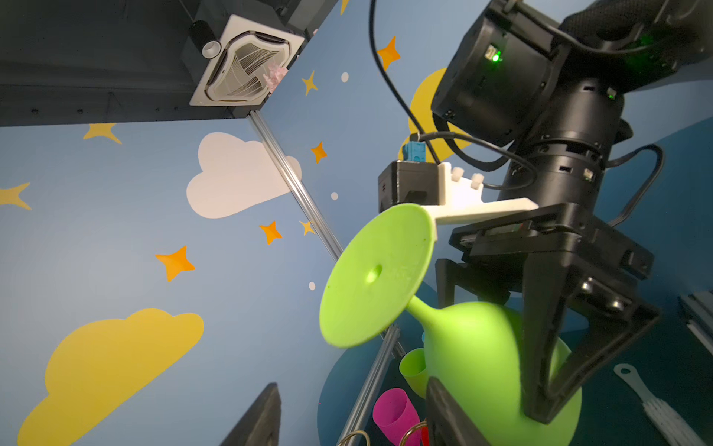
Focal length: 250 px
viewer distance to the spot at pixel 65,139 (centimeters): 44.9
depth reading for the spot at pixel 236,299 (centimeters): 58.3
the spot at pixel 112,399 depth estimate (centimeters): 39.0
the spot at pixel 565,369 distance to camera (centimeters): 12.8
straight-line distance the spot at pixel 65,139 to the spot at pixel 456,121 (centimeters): 65.2
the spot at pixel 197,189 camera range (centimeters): 59.7
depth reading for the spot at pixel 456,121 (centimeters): 19.3
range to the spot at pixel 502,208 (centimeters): 15.2
